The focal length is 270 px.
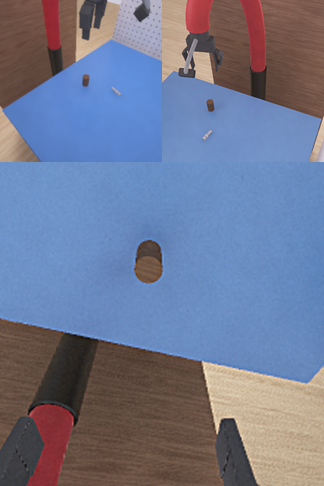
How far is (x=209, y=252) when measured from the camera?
0.34 metres

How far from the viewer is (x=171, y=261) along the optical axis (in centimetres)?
34.6

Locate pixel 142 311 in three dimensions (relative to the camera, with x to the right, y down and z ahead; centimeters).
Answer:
(-2.9, -1.6, 38.5)

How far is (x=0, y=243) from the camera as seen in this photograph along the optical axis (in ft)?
1.07

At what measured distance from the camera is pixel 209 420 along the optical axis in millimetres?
812

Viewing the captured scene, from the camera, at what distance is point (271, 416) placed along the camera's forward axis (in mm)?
1862

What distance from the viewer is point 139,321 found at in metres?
0.39

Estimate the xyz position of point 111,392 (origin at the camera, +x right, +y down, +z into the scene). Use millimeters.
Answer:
(-152, 206, 791)

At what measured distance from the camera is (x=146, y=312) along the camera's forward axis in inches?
15.21

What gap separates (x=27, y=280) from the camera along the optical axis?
13.95 inches

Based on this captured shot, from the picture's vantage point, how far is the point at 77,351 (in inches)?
22.86
